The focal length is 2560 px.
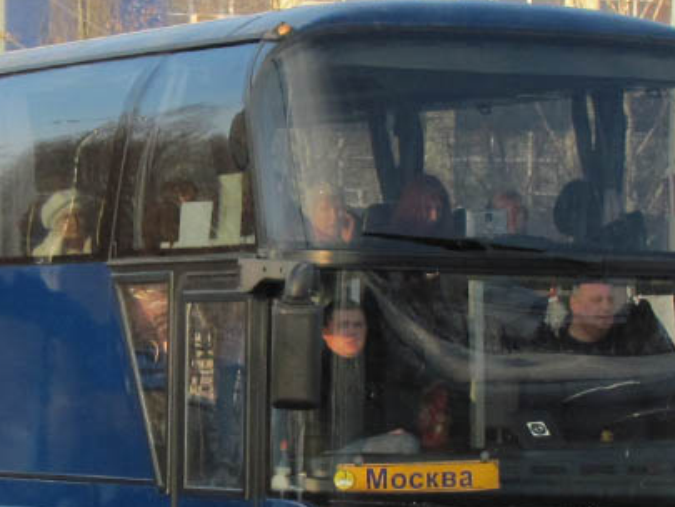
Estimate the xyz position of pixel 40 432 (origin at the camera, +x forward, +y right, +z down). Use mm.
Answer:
(11180, -1300, 785)

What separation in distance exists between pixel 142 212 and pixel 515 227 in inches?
68.5

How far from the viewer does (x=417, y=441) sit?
951cm

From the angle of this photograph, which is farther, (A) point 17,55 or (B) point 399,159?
(A) point 17,55

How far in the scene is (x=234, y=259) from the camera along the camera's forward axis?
32.9 feet

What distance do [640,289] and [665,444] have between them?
0.61m

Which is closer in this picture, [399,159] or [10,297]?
[399,159]

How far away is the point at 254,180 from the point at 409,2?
3.10 ft

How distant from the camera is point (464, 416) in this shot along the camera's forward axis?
9.54 metres

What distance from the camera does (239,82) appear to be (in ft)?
33.4

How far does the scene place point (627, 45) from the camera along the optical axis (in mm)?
10459

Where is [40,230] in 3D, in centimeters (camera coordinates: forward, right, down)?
(1142, -132, -10)

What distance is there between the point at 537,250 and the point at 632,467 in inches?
35.1

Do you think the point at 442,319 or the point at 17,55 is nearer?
the point at 442,319

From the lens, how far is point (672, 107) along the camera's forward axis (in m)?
10.4

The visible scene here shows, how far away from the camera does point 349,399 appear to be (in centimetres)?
952

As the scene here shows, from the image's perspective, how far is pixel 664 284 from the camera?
999 centimetres

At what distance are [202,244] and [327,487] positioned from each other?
4.27 ft

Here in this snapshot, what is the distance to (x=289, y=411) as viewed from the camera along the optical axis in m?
9.62

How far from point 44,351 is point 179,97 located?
1.38m

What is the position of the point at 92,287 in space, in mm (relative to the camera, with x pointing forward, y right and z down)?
(10935, -1047, 145)
